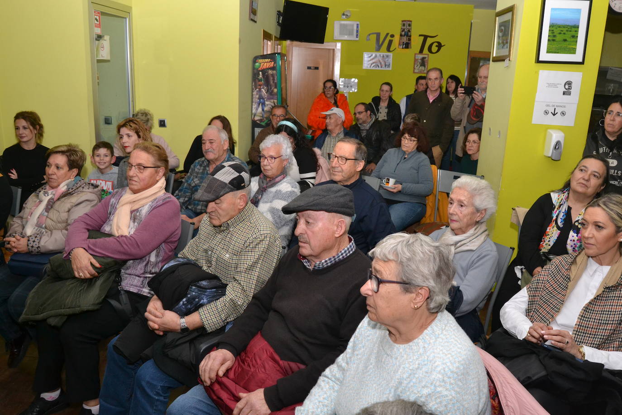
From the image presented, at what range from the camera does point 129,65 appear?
5727mm

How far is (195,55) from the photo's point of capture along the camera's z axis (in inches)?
226

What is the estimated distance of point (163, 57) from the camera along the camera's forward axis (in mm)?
5781

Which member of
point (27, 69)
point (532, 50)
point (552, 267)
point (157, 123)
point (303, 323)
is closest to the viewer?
point (303, 323)

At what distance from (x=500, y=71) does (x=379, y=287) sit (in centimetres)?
349

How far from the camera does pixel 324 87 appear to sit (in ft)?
24.5

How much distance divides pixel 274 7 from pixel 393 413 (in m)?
7.27

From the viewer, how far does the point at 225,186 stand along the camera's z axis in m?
2.28

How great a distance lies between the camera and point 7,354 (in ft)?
10.1

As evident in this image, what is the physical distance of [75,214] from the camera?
2.97 meters

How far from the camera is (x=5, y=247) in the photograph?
3098mm

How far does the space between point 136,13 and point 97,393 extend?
4.61 metres

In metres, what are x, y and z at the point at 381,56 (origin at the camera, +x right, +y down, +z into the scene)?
(1.32, -2.81, 9.16)

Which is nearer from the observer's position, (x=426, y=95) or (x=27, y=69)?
(x=27, y=69)

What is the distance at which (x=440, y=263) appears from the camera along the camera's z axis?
4.78 feet

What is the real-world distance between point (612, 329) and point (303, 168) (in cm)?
298

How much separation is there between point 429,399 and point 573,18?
12.0 feet

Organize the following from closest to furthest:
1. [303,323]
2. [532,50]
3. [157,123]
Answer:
1. [303,323]
2. [532,50]
3. [157,123]

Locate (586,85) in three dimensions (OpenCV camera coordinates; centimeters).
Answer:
(220, -98, 394)

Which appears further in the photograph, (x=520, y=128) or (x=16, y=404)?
(x=520, y=128)

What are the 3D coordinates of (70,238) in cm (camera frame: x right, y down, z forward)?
(-129, 17, 264)

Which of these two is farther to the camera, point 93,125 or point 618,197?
point 93,125

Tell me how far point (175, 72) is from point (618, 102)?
14.8 feet
